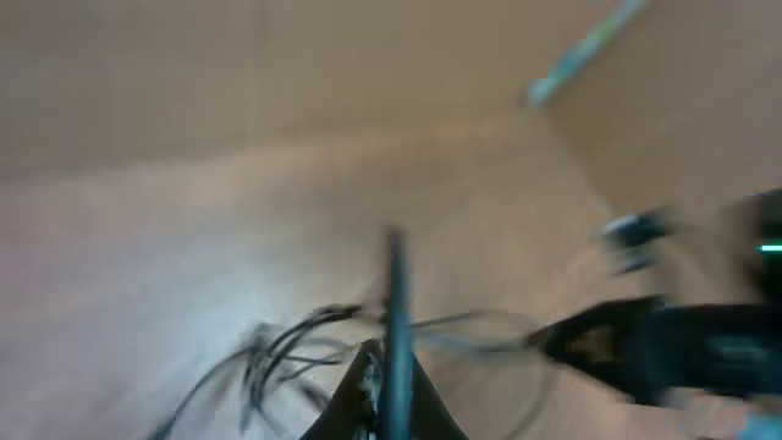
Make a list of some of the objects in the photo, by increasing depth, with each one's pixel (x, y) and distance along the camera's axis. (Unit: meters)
black cable: [336, 358]; 0.497 m
black cable: [350, 312]; 0.534 m
black cable: [350, 311]; 0.534 m
black cable: [422, 328]; 0.570 m

